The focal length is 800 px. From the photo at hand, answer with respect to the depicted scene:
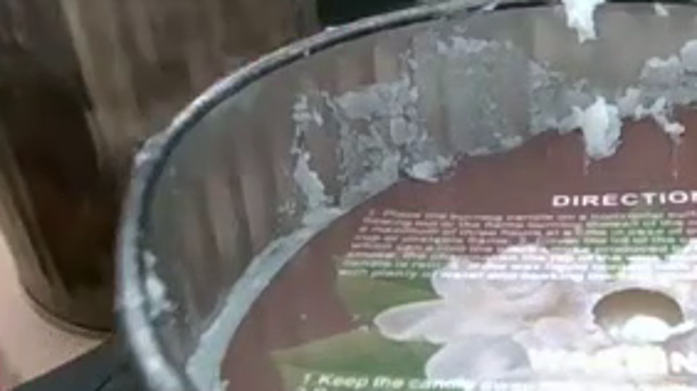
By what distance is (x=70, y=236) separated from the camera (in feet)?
0.568

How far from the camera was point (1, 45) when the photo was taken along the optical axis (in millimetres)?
146

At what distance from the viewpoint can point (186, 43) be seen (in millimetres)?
151

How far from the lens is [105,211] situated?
17.0 cm

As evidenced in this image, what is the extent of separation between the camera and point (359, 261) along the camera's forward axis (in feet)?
0.369

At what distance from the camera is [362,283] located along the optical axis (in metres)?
0.109

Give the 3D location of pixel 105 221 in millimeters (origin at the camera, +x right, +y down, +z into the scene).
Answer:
(-47, 4, 171)

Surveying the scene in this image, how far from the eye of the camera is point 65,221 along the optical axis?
0.560 ft

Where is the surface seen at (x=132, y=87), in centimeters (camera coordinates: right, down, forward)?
(-3.8, -2.0, 15.4)

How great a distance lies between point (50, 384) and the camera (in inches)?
2.90

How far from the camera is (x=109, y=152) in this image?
162 millimetres
